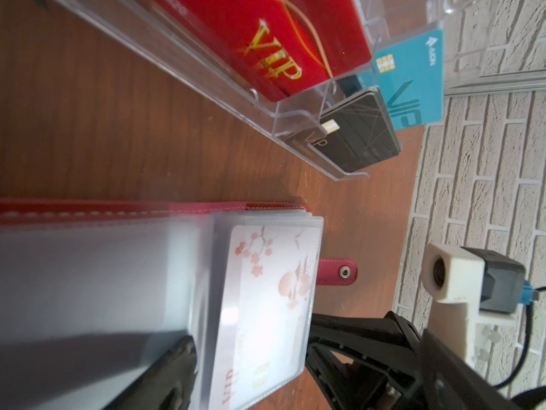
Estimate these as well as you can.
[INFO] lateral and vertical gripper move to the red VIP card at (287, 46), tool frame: 6mm left, then 102mm up
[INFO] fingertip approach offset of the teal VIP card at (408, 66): 78mm
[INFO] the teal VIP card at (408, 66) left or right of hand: right
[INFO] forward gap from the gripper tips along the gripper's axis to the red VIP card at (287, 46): 44mm
